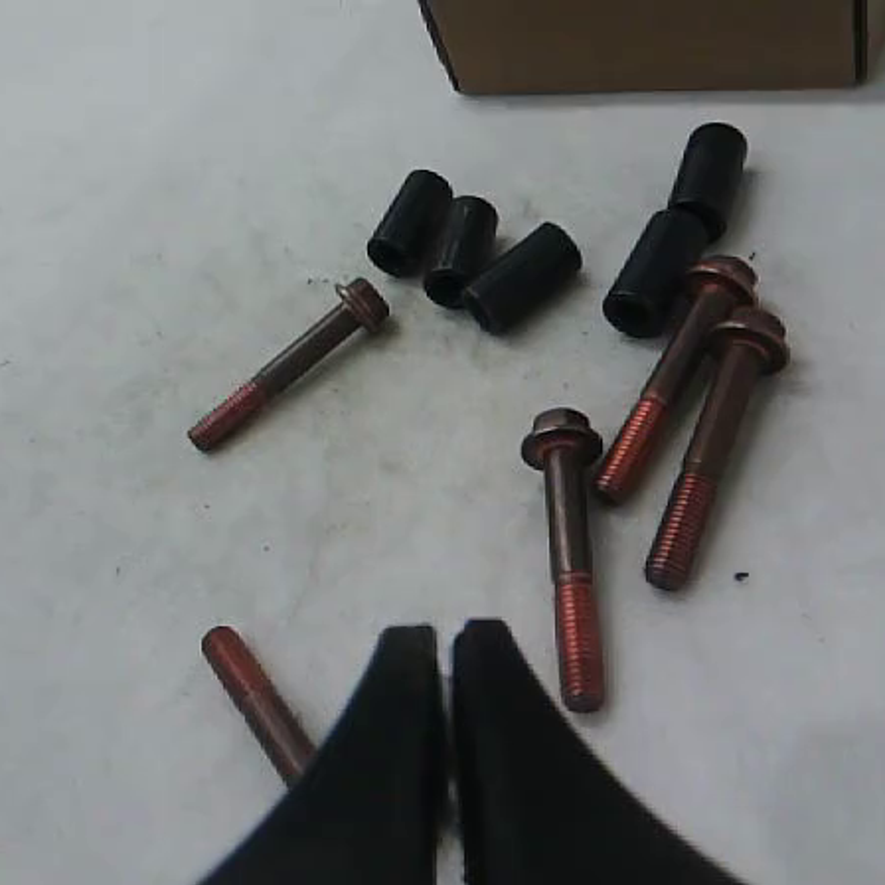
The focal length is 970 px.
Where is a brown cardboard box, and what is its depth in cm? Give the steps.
Pixel: (496, 44)
Endpoints: (439, 47), (878, 47)
Apparent size = 878 - 439 = 439 px
Real size: about 14.8 cm
Depth = focal length * real size / apparent size = 970 * 14.8 / 439 = 32.7 cm
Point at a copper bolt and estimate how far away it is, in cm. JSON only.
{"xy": [720, 285], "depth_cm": 25.5}
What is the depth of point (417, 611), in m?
0.240
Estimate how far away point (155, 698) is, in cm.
25.0
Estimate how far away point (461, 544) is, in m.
0.248
